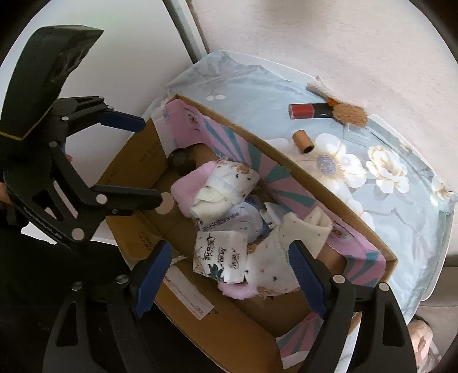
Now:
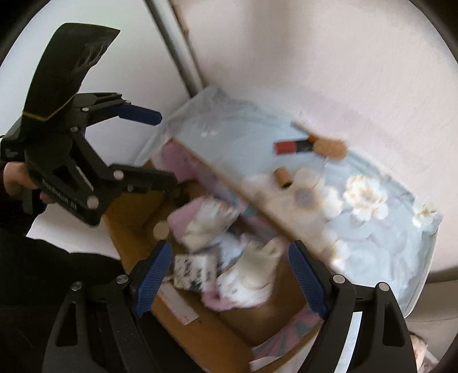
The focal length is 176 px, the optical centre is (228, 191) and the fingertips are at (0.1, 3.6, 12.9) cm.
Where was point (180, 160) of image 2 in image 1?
[187, 120]
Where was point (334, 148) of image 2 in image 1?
[355, 114]
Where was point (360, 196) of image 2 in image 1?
[381, 167]
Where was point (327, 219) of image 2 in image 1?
[351, 189]
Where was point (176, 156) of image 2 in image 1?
[181, 116]
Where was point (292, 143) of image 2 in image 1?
[309, 107]
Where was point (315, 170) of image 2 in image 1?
[335, 137]
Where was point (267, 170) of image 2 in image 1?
[284, 134]
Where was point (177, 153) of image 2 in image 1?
[183, 112]
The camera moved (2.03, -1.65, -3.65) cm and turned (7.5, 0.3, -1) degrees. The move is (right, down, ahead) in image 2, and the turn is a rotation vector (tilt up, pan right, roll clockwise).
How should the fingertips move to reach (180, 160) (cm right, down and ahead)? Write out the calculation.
Same point in image 1: (187, 120)
Lens distortion: too large to triangulate
Depth ≈ 27.9 cm
Right of the camera ≈ -7.9 cm
Down from the camera ≈ -5.1 cm
Offset = (right, down, depth) − fingertips = (-7.9, -5.1, 27.9) − (0.1, 3.6, 12.9) = (-8.0, -8.7, 15.0) cm
Between the fingers? no
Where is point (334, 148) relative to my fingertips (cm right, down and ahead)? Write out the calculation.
Same point in image 1: (355, 114)
Lens distortion: too large to triangulate
Depth ≈ 27.5 cm
Right of the camera ≈ 19.5 cm
Down from the camera ≈ -8.0 cm
Offset = (right, down, depth) − fingertips = (19.5, -8.0, 27.5) − (0.1, 3.6, 12.9) = (19.4, -11.6, 14.6) cm
Between the fingers? no
